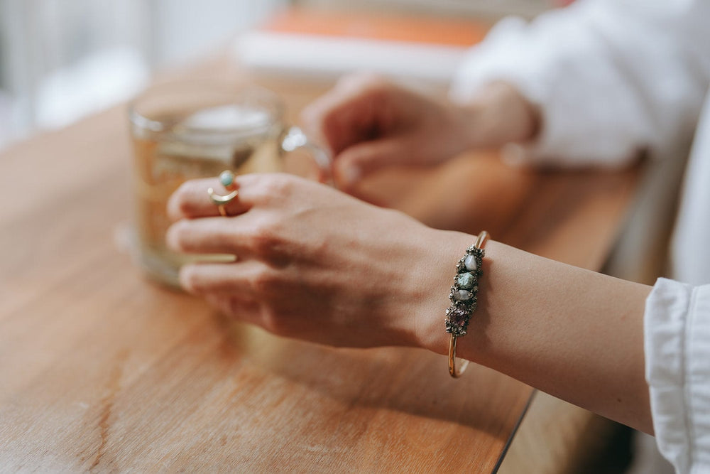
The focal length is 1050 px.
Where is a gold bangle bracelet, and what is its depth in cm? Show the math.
Location: (464, 298)
Edge pixels: (450, 374), (481, 232)
Size in the image = √((481 - 450)² + (374 - 232)²) = 145 px
Physical size ≈ 6.4 cm
Distance from the camera = focal length · physical size / size in the image = 1050 · 6.4 / 145 = 46.3 cm
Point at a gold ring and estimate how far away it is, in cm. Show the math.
Location: (227, 197)
Edge pixels: (219, 214), (230, 171)
Size in the image = √((230 - 219)² + (214 - 171)²) = 44 px
Physical size ≈ 2.2 cm
Distance from the camera = focal length · physical size / size in the image = 1050 · 2.2 / 44 = 52.5 cm
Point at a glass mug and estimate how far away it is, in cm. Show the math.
Location: (205, 152)
Edge pixels: (134, 210), (277, 97)
Size in the image = √((277 - 134)² + (210 - 97)²) = 182 px
Physical size ≈ 9.8 cm
Distance from the camera = focal length · physical size / size in the image = 1050 · 9.8 / 182 = 56.5 cm
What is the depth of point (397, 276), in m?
0.485
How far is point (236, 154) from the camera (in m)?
0.541
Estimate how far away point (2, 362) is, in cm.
49.5
